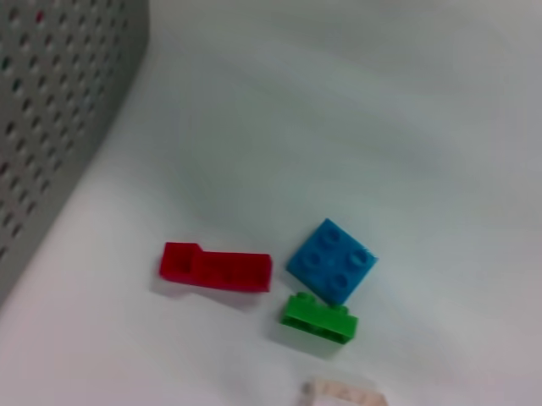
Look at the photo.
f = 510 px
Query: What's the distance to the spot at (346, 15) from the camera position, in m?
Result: 0.322 m
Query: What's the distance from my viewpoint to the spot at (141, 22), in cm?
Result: 25.2 cm
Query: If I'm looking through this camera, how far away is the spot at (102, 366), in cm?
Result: 21.6 cm
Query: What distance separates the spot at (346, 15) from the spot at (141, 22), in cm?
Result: 13.4 cm
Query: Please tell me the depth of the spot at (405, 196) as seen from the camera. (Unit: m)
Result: 0.271 m
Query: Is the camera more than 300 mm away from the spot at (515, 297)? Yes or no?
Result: no
